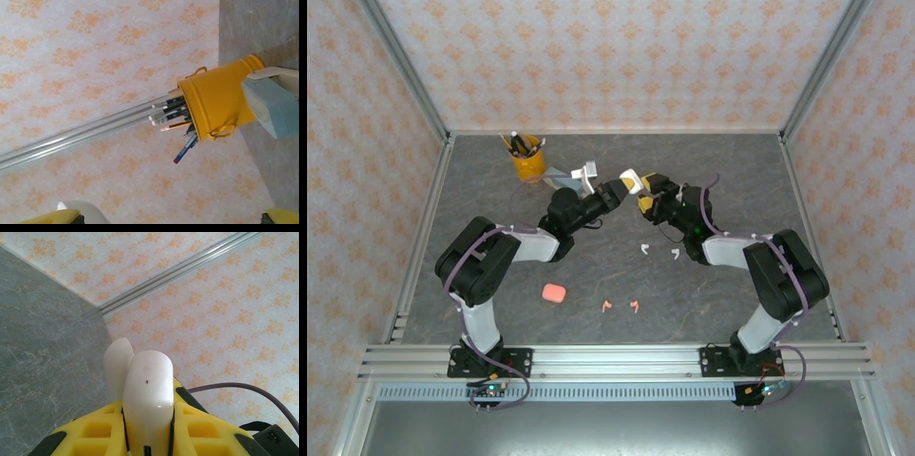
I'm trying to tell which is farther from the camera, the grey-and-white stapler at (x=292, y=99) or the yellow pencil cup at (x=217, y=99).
The yellow pencil cup.
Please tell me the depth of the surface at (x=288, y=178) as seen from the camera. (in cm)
50 cm.
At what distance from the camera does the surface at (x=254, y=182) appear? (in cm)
75 cm.
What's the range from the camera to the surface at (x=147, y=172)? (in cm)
81 cm.
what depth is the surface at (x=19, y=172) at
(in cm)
87 cm.
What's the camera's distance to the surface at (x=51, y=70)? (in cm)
63 cm.
